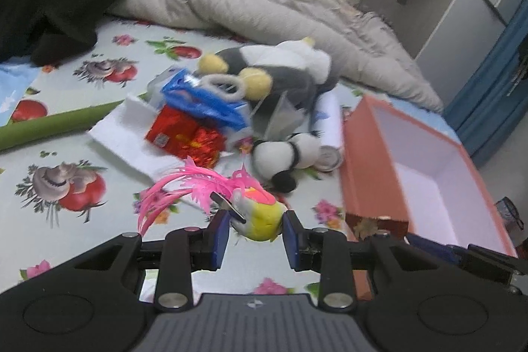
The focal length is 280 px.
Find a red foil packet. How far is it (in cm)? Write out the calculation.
Position in the image: (184, 138)
Edges: (153, 122), (219, 153)
Span in the image = √((219 − 153)² + (153 − 122)²) = 73 px
Physical span ≈ 9.9 cm
Depth = focal length × physical span ÷ span in the image = 280 × 9.9 ÷ 73 = 38.0 cm
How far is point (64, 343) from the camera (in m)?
0.037
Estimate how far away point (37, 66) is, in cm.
38.2
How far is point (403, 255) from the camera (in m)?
0.083
